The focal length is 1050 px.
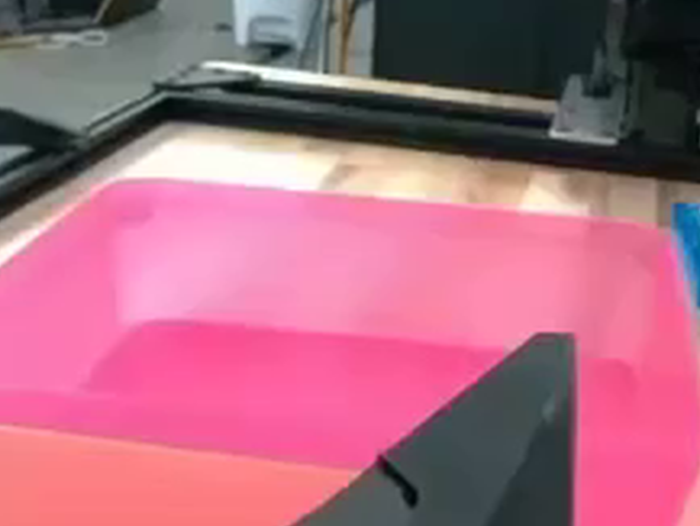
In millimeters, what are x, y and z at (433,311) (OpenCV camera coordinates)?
(38, 21, 465)

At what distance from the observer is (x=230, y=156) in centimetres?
65.5

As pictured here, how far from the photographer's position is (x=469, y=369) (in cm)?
44.4

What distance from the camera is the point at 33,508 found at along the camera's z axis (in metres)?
0.309

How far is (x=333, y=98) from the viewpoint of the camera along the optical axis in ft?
2.417

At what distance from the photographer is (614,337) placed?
442 millimetres

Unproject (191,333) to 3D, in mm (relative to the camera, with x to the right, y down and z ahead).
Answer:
(-62, 29, 465)

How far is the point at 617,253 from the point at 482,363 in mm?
74

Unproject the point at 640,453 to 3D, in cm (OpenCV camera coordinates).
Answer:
(8.2, 5.5, 29.3)

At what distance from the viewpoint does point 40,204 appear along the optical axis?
58.1 centimetres

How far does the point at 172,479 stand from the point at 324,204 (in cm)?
18.5

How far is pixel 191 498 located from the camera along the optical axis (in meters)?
0.303

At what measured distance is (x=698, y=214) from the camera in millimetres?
569

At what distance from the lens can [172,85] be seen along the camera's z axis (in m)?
0.734

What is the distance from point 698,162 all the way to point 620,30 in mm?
101
